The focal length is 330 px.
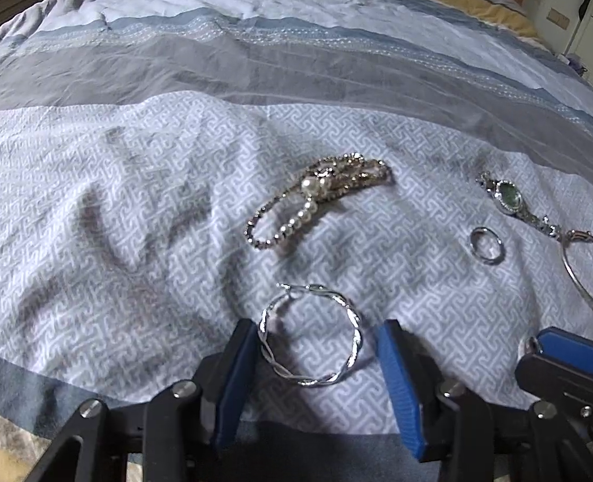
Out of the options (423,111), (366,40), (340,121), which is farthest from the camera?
(366,40)

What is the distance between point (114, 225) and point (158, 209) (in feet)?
0.068

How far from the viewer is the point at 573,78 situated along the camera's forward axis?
582 millimetres

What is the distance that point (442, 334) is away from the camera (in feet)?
0.367

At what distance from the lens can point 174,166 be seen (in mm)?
148

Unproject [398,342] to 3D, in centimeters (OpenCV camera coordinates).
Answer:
(3.2, 3.2, 9.7)

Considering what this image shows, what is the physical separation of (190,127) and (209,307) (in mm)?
107

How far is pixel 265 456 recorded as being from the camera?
0.085m

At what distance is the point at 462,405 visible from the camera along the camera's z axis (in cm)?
6.6

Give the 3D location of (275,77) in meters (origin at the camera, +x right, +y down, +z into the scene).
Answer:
(-0.018, -0.122, 0.222)

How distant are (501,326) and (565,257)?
0.088 m

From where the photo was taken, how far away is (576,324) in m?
0.120

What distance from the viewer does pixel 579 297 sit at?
13.2 cm

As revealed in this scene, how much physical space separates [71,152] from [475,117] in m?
0.284

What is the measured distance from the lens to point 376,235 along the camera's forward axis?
13.7cm

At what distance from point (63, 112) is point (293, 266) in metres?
0.208

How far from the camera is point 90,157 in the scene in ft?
0.483

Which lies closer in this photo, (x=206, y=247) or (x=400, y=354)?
(x=400, y=354)

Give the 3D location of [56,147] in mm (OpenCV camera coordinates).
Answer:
(-148, -56, 153)

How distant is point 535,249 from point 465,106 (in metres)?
0.144

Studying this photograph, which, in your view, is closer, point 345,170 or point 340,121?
point 345,170

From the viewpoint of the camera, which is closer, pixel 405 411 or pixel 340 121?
pixel 405 411

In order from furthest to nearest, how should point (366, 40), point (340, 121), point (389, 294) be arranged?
point (366, 40) > point (340, 121) > point (389, 294)
